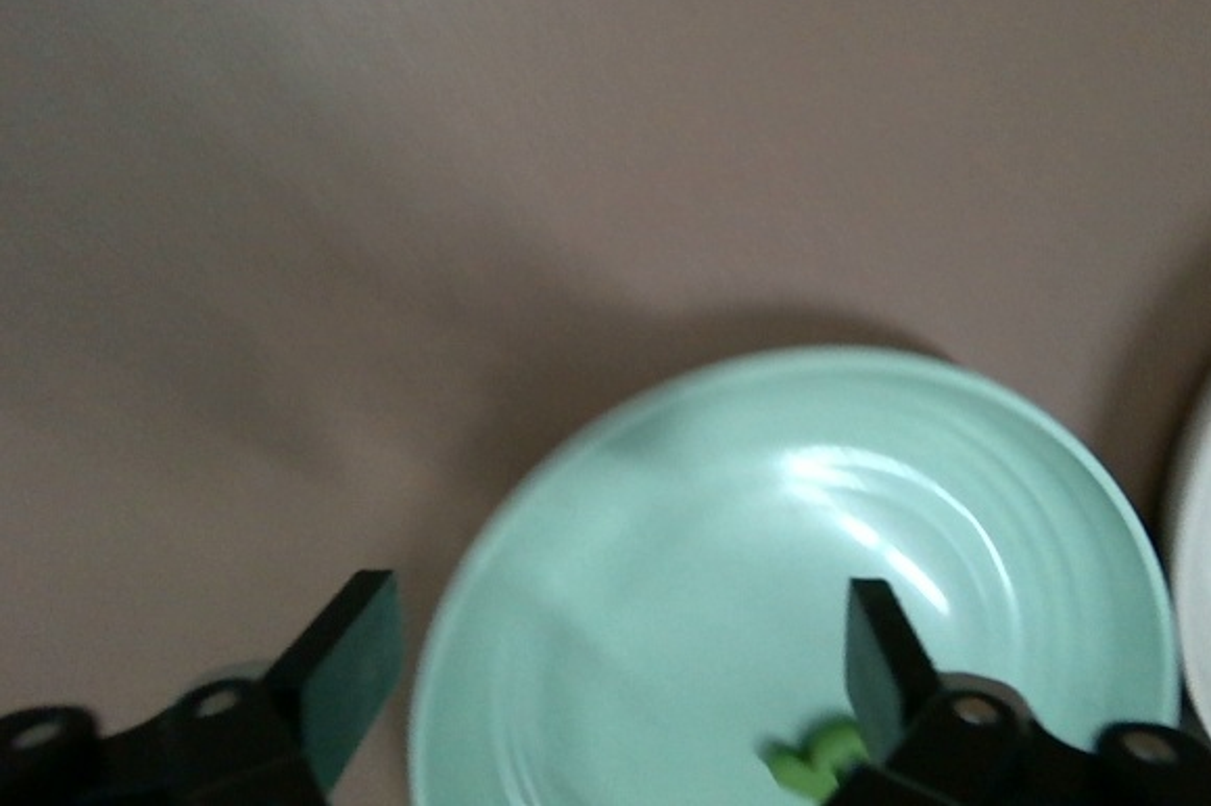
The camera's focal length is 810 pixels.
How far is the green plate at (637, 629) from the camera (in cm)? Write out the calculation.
Actual size ≈ 18.3 cm
Opposite edges: (427, 647), (1130, 509)
Size in the image = √((1130 - 427)² + (647 - 509)²) = 716 px
Distance from the camera = focal length · actual size / size in the image = 810 · 18.3 / 716 = 20.7 cm
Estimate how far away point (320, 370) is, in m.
0.202
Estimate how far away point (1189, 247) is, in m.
0.235
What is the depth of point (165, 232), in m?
0.192
